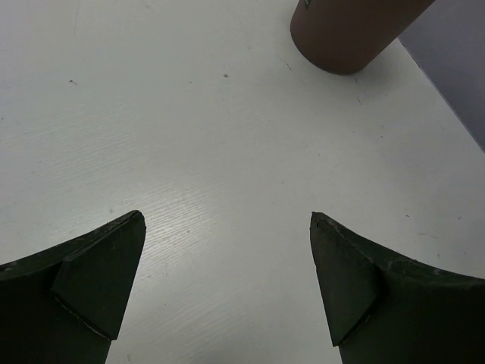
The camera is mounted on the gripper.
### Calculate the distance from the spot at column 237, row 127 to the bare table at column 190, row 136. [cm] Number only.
7

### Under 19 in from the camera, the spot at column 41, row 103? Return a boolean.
true

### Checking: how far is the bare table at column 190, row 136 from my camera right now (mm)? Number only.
391

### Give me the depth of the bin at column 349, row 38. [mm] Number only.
432

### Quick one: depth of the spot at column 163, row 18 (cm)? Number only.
45

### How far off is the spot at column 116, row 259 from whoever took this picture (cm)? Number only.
11

